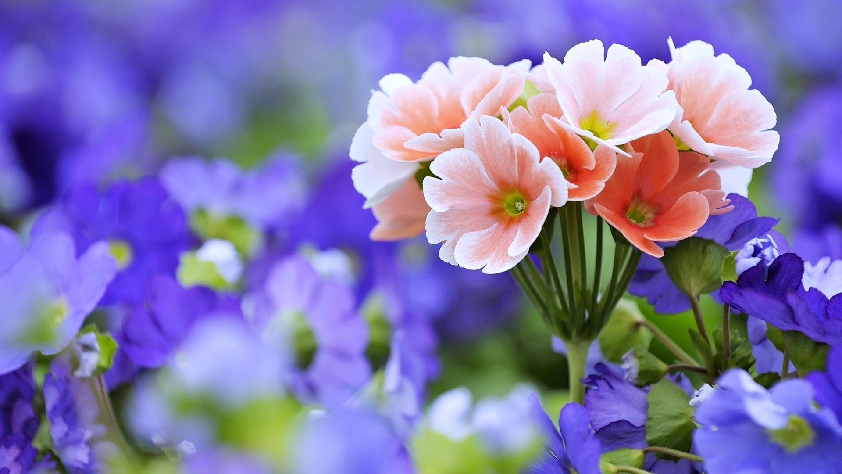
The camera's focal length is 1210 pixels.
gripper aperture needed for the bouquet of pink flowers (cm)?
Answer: About 8.9 cm.
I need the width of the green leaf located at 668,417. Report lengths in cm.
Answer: About 1.0 cm.
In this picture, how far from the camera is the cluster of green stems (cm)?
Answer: About 27.4 cm.
